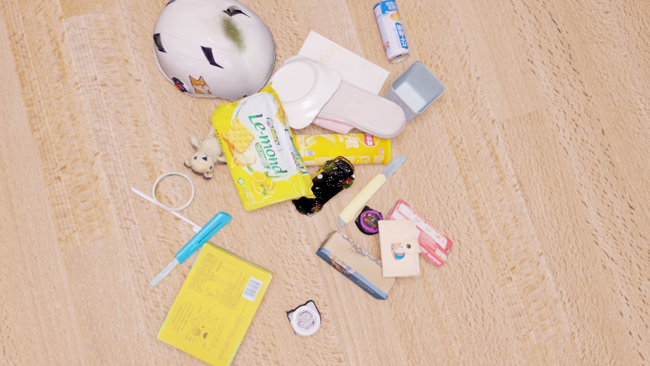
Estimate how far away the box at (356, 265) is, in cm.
97.4
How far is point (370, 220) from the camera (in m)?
0.993
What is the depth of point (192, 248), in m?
0.973
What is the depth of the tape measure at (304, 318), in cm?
97.9
